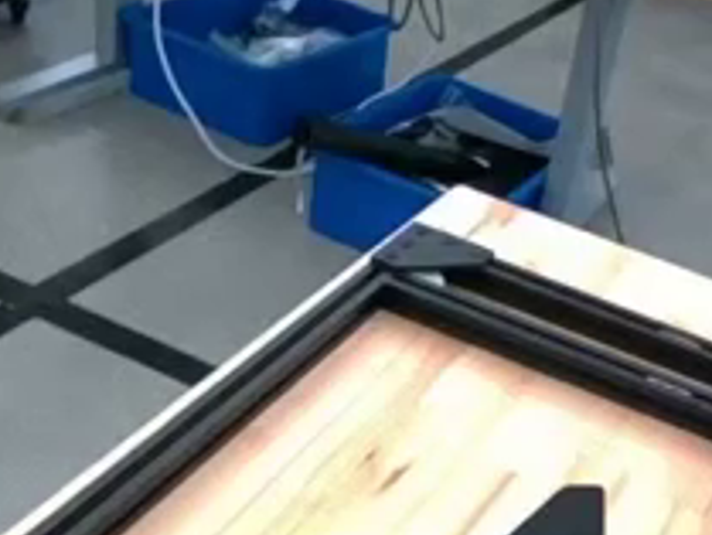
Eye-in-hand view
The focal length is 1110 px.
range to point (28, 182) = 2.492 meters
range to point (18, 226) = 2.348 meters
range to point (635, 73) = 3.494 meters
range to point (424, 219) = 0.792 meters
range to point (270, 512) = 0.547 meters
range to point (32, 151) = 2.609 meters
